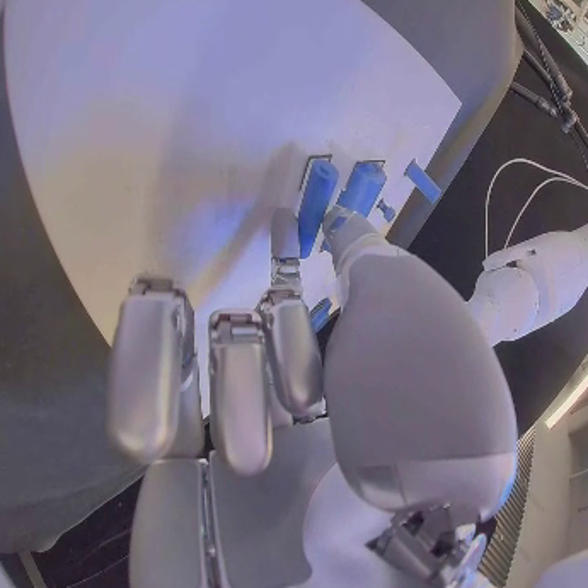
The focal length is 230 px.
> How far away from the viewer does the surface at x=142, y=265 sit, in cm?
9.4
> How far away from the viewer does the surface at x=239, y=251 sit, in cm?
14.0
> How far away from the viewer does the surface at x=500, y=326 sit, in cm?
23.0
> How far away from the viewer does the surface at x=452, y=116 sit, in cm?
21.9
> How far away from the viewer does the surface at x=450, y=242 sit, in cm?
62.0
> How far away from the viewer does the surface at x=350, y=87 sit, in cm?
10.4
